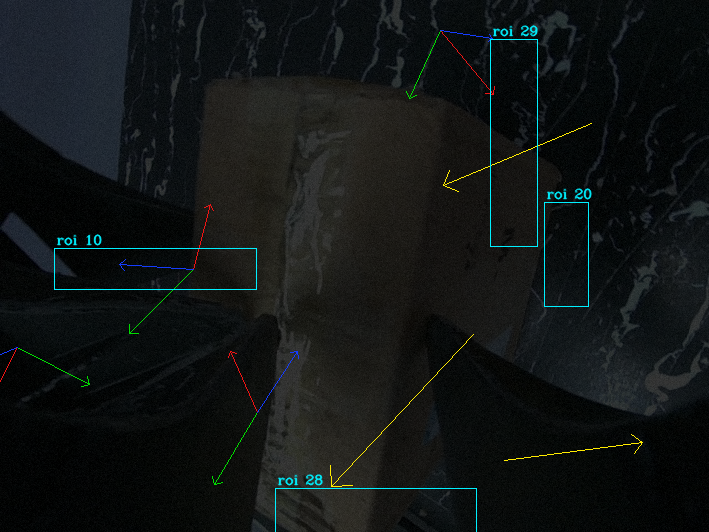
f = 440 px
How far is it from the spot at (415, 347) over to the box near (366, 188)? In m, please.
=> 0.054
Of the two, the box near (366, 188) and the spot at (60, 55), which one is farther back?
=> spot at (60, 55)
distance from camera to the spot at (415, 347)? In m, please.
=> 0.143
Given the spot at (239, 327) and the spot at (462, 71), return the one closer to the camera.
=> spot at (239, 327)
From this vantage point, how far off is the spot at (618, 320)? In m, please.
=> 0.287
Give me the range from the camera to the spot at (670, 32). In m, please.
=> 0.257
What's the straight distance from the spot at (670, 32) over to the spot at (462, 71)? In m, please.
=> 0.129
